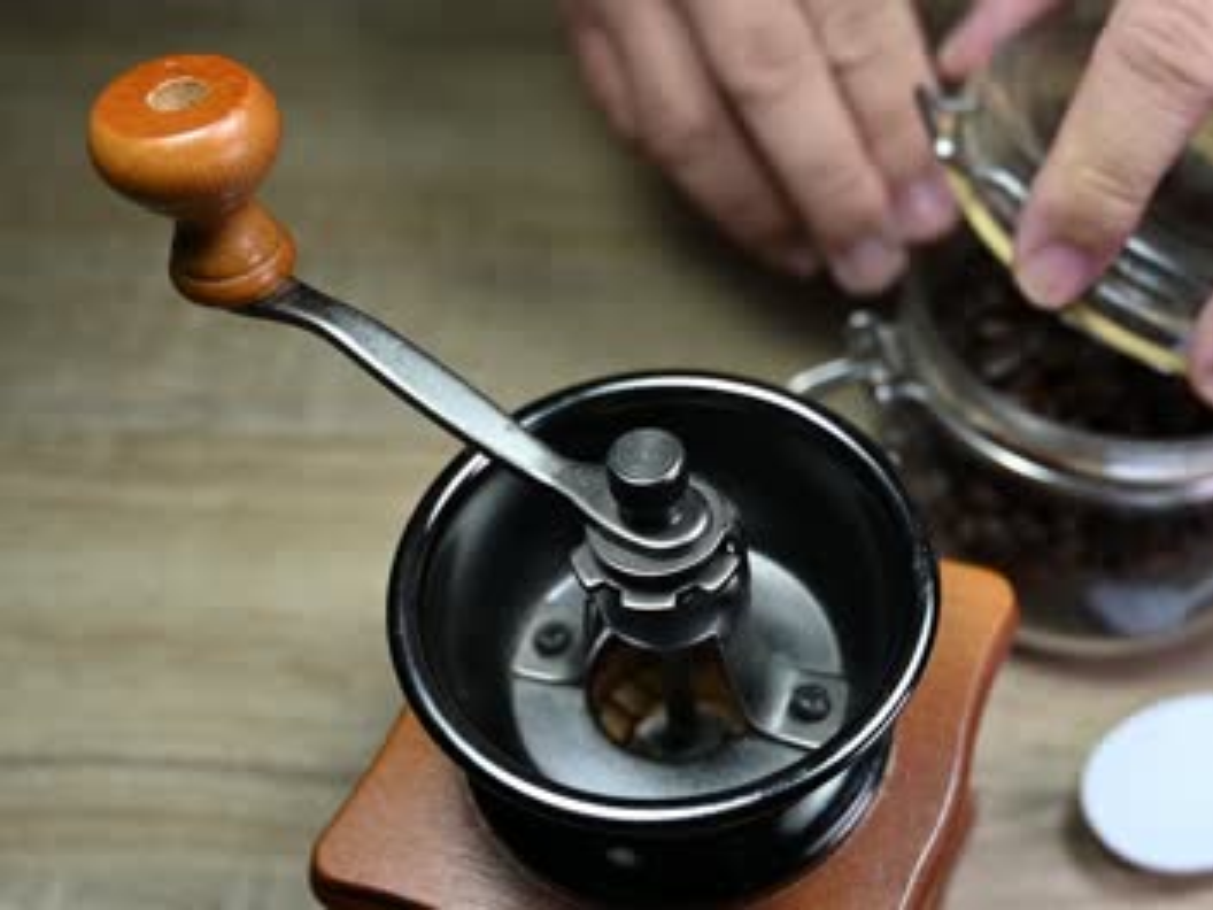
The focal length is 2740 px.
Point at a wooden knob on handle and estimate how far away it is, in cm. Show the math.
Pixel: (198, 170)
Endpoints: (153, 60), (253, 301)
Apparent size = √((253 − 153)² + (301 − 60)²) = 261 px
Real size ≈ 4.2 cm
Depth = focal length × real size ÷ apparent size = 2740 × 4.2 ÷ 261 = 44.1 cm
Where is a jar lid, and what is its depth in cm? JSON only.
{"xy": [1176, 215], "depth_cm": 57.0}
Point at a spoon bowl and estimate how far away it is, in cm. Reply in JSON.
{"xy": [1194, 784], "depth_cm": 57.3}
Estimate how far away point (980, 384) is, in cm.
58.7
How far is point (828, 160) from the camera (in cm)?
59.8
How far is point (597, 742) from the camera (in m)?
0.51
